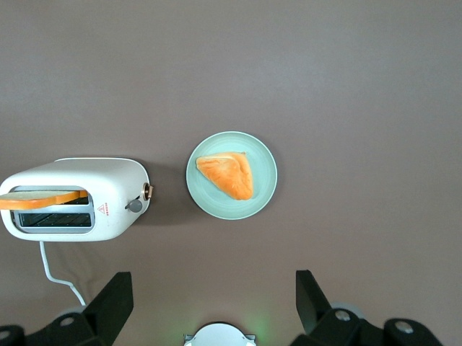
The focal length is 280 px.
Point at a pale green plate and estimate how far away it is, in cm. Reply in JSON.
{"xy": [209, 197], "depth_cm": 64.1}
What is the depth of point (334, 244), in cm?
67.1
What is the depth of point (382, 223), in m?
0.660
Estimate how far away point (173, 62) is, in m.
0.584
